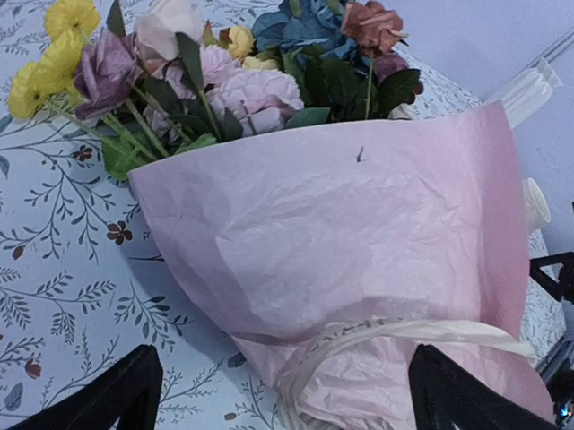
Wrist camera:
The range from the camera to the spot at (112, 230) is 19.7 cm.
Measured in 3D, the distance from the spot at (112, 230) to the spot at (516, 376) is 31.8 cm.
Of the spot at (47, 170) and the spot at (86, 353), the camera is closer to the spot at (86, 353).
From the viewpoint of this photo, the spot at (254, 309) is 14.6 cm away.
